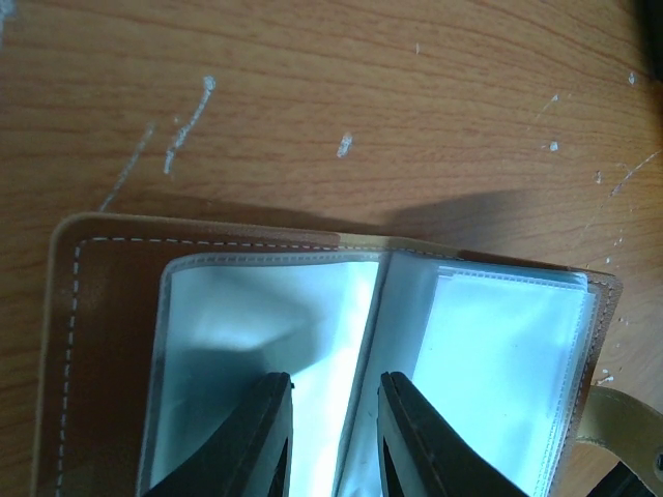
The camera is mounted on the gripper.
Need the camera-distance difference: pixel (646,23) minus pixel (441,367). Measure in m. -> around 0.066m
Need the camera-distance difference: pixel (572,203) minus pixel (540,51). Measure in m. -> around 0.040m
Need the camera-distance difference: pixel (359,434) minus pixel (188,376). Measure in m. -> around 0.034m
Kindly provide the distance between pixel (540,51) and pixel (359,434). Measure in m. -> around 0.139m
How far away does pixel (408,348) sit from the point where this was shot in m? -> around 0.107m
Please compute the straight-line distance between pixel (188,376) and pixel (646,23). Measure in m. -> around 0.233m
